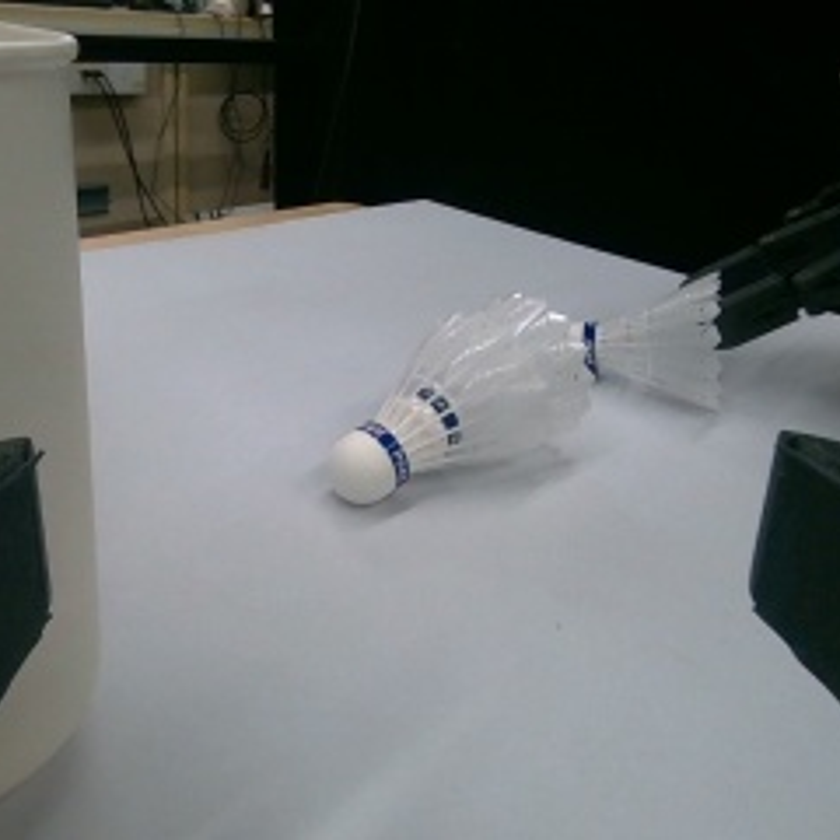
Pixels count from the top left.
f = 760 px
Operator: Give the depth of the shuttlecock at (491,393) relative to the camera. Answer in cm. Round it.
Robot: Approx. 28cm
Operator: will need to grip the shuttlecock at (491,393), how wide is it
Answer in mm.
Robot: Approx. 51mm
